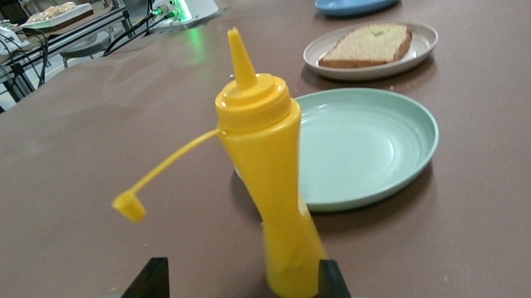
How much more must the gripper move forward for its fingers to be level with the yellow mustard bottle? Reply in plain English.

The approach-axis offset between the TCP and the yellow mustard bottle is 0.8 cm.

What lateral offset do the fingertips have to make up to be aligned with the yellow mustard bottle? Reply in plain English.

The left/right displacement of the yellow mustard bottle relative to the tool tip is 0.6 cm right.

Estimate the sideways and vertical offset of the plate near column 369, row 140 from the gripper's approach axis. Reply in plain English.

To center the plate near column 369, row 140 on the tool axis, the gripper moves 11.6 cm right and 3.9 cm up.

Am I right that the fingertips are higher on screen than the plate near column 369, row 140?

No.

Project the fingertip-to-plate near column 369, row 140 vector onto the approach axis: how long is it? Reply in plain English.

The fingertips would come level with the plate near column 369, row 140 after a forward move of 21.0 cm.

